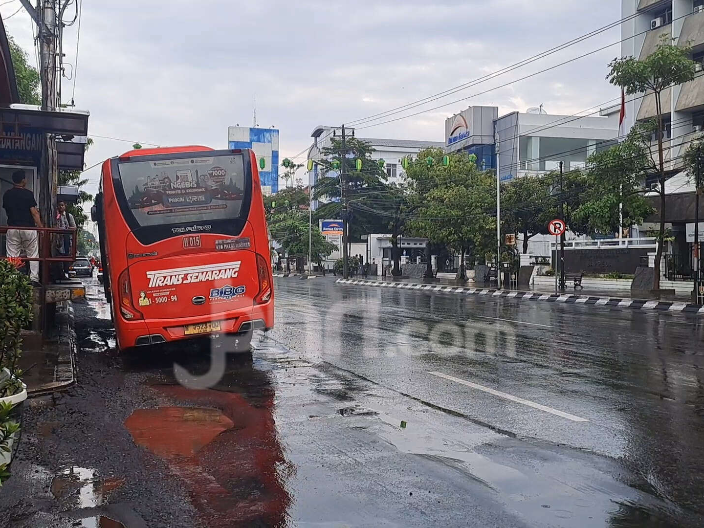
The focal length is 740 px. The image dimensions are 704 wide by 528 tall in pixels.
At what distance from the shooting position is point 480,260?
4893 centimetres

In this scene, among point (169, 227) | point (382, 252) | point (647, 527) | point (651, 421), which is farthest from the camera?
point (382, 252)

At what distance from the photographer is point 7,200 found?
12.2 meters

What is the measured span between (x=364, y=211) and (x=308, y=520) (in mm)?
57260

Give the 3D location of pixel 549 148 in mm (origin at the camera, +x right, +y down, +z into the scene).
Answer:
(18576, -10866, 70016)

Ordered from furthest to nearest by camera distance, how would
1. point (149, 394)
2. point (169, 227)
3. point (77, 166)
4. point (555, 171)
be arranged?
1. point (555, 171)
2. point (77, 166)
3. point (169, 227)
4. point (149, 394)

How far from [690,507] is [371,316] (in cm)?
1430

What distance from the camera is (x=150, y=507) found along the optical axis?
186 inches

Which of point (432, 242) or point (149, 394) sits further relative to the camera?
point (432, 242)

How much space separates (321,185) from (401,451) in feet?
183

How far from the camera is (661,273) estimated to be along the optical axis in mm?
33258

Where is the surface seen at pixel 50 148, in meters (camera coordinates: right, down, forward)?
(-7.11, -2.73, 17.42)

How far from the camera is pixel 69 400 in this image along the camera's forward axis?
8.19m

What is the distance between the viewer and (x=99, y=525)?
4.44 meters

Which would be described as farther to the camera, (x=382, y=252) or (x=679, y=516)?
(x=382, y=252)

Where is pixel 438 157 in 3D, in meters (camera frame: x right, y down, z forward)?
(5.94, -7.32, 50.93)

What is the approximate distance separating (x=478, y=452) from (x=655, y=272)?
2546 cm

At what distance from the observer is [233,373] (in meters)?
9.99

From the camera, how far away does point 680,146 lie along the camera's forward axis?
136 feet

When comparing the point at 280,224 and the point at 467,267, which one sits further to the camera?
the point at 280,224

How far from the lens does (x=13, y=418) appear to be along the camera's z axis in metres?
6.65

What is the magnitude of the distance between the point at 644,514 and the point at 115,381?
6958 mm

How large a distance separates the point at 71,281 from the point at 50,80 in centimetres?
564
